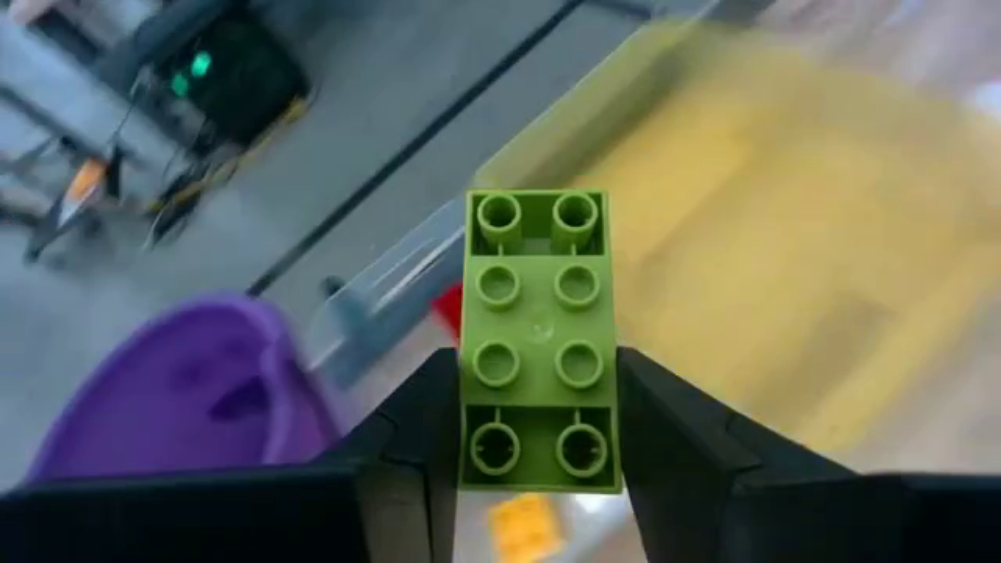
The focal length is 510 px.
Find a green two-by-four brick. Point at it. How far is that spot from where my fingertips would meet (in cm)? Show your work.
Where the fingertips would meet: pixel (550, 374), depth ≈ 11.0 cm
Green two-by-four brick: pixel (537, 338), depth ≈ 10.1 cm
Forward = object depth − fingertip depth = 10.1 − 11.0 = -0.9 cm
Right of the fingertips ≈ -0.3 cm
Down from the fingertips ≈ -0.9 cm
Straight-line distance = √(forward² + right² + down²) = √((-0.9)² + (-0.3)² + (-0.9)²) = 1.3 cm
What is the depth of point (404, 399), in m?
0.079
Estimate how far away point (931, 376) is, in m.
0.244
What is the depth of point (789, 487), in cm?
5.2
